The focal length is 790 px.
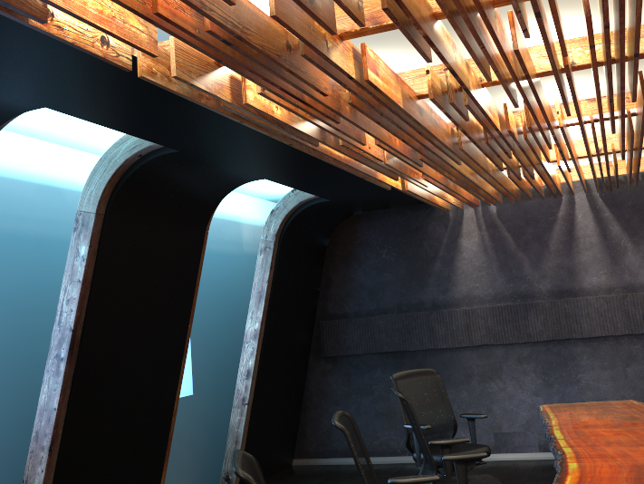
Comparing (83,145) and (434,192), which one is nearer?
(83,145)

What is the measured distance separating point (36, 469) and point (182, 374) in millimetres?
1815

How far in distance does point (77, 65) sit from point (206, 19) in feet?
3.17

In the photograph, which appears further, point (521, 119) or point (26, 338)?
point (26, 338)

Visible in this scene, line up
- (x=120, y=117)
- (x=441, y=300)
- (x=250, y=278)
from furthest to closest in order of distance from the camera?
(x=250, y=278), (x=441, y=300), (x=120, y=117)

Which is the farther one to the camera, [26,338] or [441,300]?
[441,300]

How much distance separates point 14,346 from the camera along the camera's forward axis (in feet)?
21.9

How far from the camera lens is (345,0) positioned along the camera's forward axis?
3.04 meters

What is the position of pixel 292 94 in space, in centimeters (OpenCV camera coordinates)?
(-16, -78, 416)

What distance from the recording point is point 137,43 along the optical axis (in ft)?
10.7

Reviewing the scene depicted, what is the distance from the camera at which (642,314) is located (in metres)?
9.15

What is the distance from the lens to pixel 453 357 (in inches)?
389

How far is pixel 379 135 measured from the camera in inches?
215

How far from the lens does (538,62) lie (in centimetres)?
483

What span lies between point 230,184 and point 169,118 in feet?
7.57

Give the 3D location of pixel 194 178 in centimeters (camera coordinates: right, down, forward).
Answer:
(-107, -53, 663)

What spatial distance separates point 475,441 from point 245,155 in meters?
3.32

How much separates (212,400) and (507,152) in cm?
503

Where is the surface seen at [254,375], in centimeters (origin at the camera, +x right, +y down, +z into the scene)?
(-74, 146, 903)

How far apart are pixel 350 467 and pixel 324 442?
1.63 feet

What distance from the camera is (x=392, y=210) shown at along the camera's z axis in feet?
33.6

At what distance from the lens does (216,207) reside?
7392 mm

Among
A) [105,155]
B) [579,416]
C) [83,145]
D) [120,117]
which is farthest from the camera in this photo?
[83,145]
